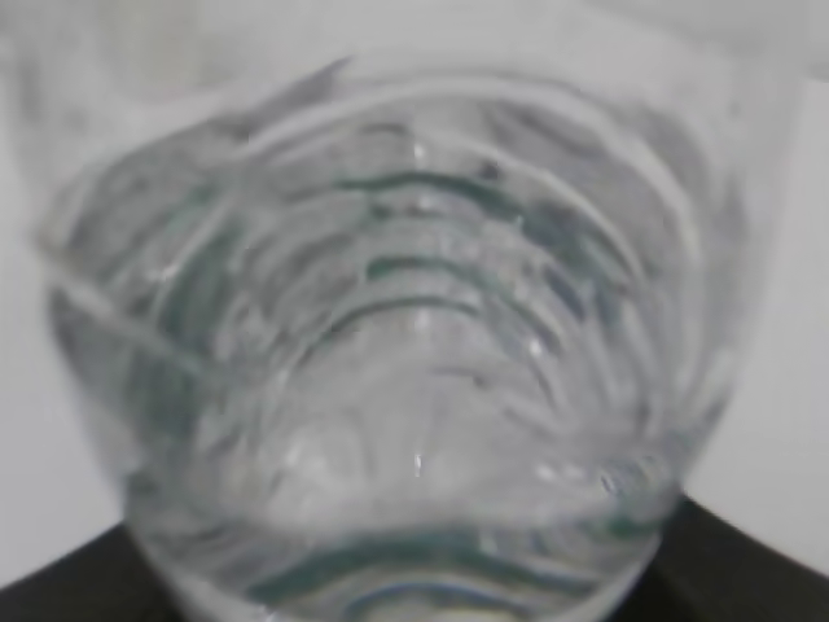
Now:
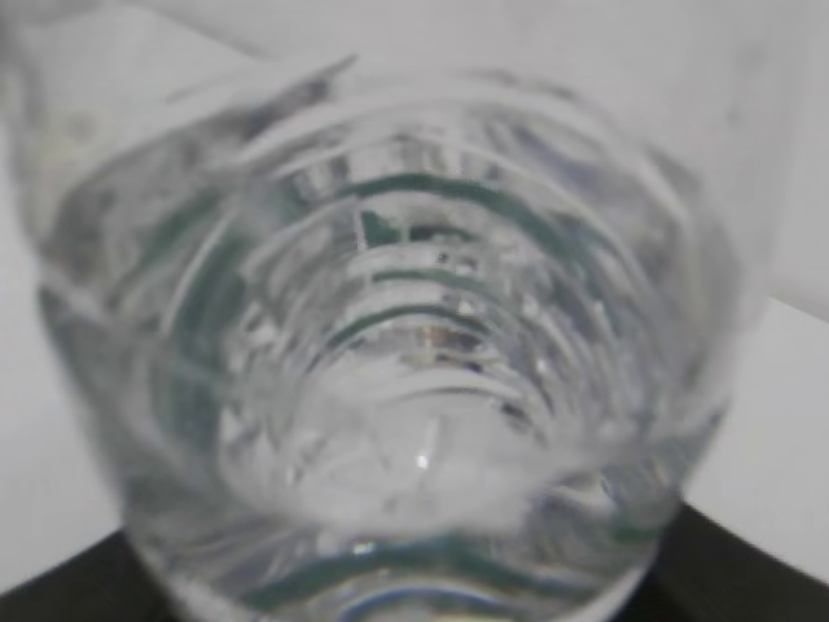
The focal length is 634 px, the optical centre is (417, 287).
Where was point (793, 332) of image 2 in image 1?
out of view
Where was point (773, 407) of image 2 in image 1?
out of view
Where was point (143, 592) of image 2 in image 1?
on the gripper
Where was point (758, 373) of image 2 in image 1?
out of view
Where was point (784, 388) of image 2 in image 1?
out of view
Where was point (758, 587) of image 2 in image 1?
on the gripper
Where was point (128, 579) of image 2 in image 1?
on the gripper
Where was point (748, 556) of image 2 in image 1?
on the gripper
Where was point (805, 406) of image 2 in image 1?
out of view
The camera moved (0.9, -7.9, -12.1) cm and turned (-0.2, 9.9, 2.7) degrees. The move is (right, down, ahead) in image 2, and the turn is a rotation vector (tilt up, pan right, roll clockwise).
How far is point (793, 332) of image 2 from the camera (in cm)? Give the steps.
In image 1: out of view, so can't triangulate
Depth by eye ~ 45.2 cm
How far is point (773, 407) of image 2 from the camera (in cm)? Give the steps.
In image 1: out of view, so can't triangulate
Depth by eye ~ 40.1 cm
